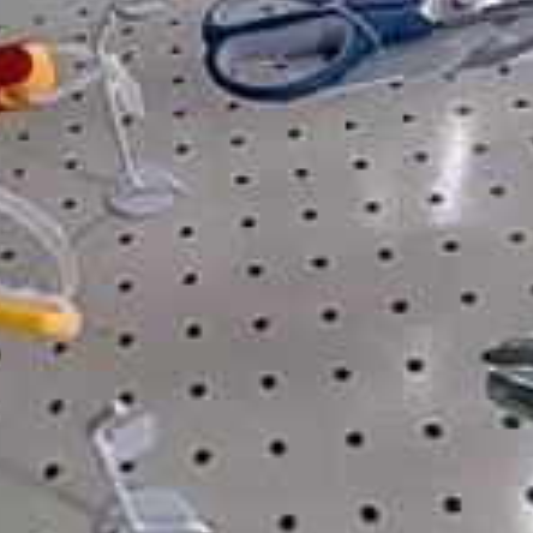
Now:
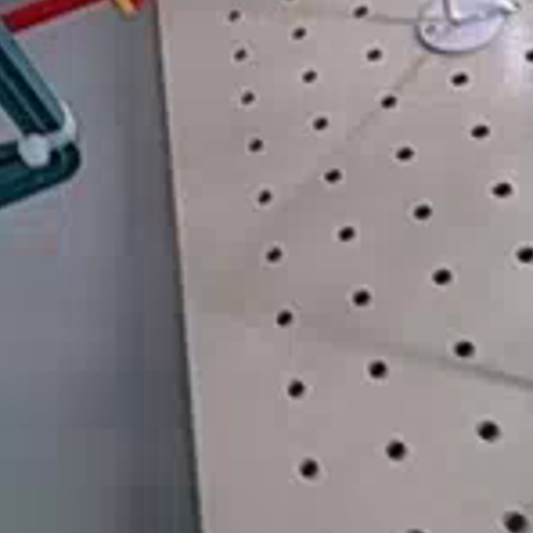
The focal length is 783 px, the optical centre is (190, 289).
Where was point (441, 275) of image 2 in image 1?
[55, 405]
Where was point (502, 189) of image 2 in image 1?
[126, 339]
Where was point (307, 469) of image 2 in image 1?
out of view
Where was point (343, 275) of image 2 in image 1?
out of view
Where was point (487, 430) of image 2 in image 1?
out of view
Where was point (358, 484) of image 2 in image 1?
out of view
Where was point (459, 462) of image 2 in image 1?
out of view
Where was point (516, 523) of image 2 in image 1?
out of view
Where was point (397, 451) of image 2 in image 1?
out of view
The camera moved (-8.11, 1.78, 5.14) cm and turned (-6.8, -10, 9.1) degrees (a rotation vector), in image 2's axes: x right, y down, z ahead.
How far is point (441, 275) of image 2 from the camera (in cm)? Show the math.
In image 1: (55, 405)
Lens distortion: small
Corrected for the turn = (55, 405) rotated by (6.8, 10, -9.1) degrees = (205, 319)
Parallax in x = 205 - 441 = -236 px
Pixels from centre = 205 - 190 = 15 px
Depth = (focal length * move right - pixels from centre * move ahead) / parallax = (783 * (-8.11) - 15 * 5.14) / (-236) = (-6350.13 - 77.1) / (-236) = -6427.23 / (-236) = 27.2 cm
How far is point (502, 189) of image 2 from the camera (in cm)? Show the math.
In image 1: (126, 339)
Lens distortion: small
Corrected for the turn = (126, 339) rotated by (6.8, 10, -9.1) degrees = (264, 245)
Parallax in x = 264 - 502 = -238 px
Pixels from centre = 264 - 190 = 74 px
Depth = (focal length * move right - pixels from centre * move ahead) / parallax = (783 * (-8.11) - 74 * 5.14) / (-238) = (-6350.13 - 380.36) / (-238) = -6730.49 / (-238) = 28.3 cm
